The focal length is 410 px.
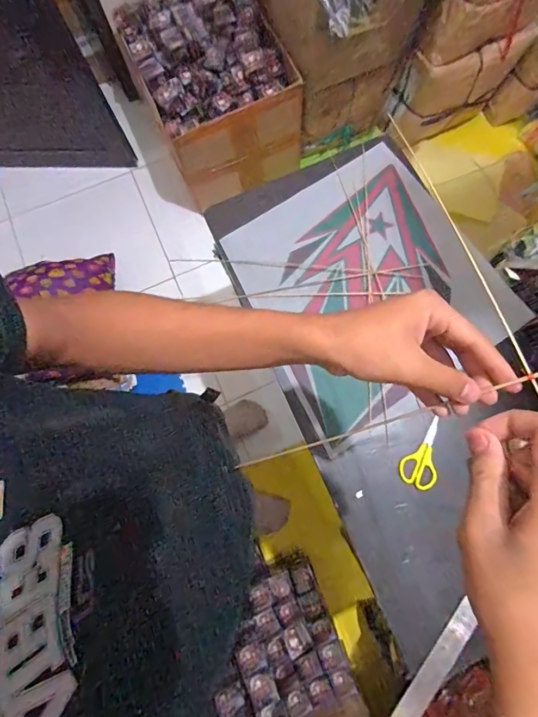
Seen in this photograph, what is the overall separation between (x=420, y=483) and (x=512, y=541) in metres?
0.430

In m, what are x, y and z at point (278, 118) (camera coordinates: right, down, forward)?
(0.030, -0.762, 1.188)

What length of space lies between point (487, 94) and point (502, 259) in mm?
1125

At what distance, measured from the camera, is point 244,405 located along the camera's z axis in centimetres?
139.9

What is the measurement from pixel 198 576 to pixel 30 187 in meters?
1.724

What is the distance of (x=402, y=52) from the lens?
110.8 cm

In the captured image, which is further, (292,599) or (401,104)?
(401,104)

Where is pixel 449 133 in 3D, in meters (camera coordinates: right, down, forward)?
(0.725, -0.911, 1.518)

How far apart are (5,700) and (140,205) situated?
5.676 ft

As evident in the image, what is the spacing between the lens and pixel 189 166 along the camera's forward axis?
123.6 cm

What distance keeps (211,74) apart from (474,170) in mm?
1015

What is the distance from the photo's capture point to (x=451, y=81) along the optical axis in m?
1.219

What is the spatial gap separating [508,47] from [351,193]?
3.493 ft

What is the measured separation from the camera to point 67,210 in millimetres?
1631

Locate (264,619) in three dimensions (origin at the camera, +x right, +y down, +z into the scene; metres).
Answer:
(-0.012, 0.654, 1.140)

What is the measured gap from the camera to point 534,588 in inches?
8.40

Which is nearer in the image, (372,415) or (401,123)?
(372,415)

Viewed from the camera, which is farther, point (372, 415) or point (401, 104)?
point (401, 104)

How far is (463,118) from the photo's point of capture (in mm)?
1522

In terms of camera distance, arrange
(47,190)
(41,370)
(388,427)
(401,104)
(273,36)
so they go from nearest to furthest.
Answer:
(41,370) < (388,427) < (273,36) < (401,104) < (47,190)

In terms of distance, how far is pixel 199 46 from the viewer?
3.707 feet

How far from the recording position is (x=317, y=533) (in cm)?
140.6

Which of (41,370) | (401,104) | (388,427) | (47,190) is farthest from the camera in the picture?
(47,190)
